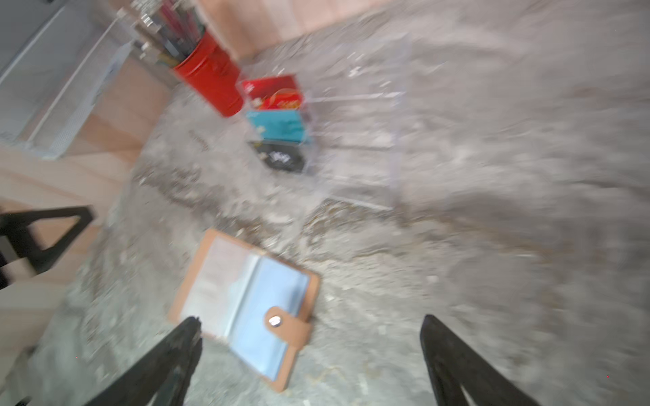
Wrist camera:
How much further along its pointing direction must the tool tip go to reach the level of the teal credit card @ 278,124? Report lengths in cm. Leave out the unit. 22.7
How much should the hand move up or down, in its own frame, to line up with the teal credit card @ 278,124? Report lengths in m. up: 0.040
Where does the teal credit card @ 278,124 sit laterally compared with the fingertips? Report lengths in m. left: 0.044
